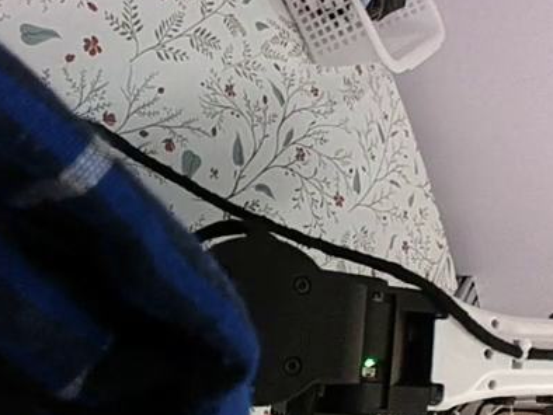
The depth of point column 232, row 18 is 0.458 metres.
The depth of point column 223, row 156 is 0.416 metres.
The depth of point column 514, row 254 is 0.763 metres.
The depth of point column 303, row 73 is 0.531 metres.
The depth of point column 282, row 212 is 0.461 metres.
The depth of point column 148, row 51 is 0.373 metres.
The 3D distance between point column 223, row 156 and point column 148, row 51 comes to 0.112 metres.
